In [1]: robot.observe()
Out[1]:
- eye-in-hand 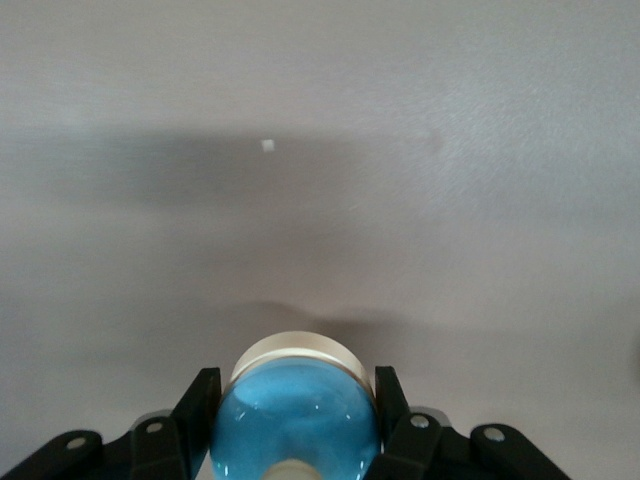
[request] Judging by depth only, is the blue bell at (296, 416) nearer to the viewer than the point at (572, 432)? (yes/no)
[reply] Yes.
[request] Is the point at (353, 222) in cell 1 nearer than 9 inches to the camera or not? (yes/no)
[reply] Yes.
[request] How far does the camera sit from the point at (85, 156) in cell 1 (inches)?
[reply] It's roughly 7 inches from the lens.
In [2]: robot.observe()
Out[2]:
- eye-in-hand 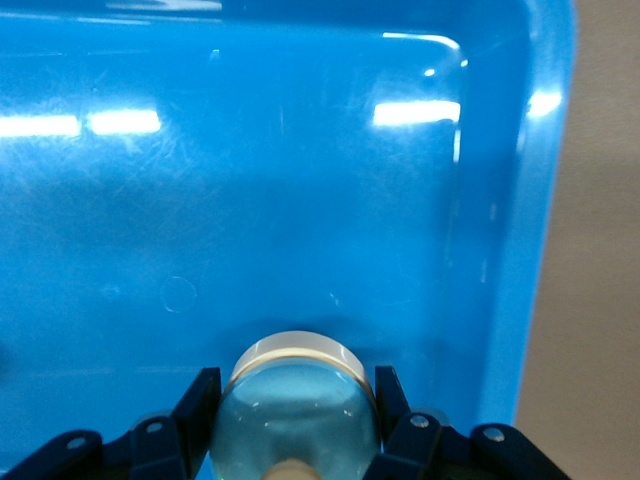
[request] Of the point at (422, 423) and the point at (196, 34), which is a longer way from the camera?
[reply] I think the point at (196, 34).
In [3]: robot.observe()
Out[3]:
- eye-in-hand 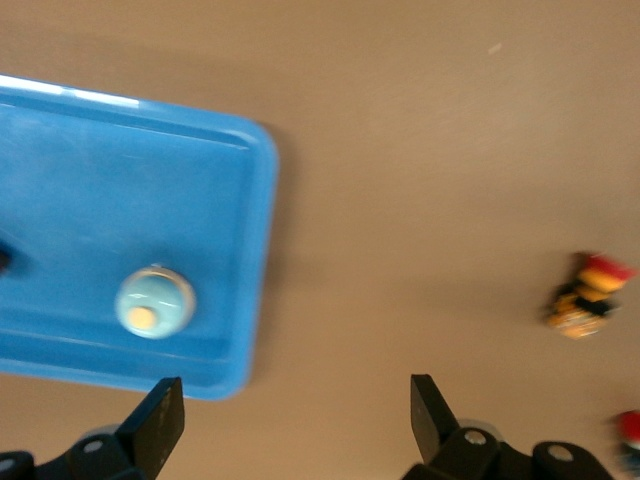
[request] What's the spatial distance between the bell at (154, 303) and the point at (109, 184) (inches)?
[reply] It comes to 4 inches.
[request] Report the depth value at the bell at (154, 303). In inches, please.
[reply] Estimated at 13 inches.
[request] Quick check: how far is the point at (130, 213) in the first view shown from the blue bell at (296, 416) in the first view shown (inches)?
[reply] Close to 5 inches.
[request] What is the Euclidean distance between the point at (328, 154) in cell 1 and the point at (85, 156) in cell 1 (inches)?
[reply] 4 inches or so.
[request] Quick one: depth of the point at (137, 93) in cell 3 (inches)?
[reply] That's 13 inches.
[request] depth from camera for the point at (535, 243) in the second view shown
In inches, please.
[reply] About 5 inches.
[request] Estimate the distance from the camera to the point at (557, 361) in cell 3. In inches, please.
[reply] About 16 inches from the camera.
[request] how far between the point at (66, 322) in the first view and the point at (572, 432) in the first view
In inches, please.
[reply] That's roughly 10 inches.
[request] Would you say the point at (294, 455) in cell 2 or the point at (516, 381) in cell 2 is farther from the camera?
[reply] The point at (516, 381) in cell 2 is further.
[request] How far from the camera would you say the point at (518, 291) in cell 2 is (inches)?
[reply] Its depth is about 5 inches.
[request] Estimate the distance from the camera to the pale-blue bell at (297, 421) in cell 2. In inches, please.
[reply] The camera is 5 inches from the pale-blue bell at (297, 421) in cell 2.
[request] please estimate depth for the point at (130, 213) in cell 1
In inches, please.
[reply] It's about 7 inches away.
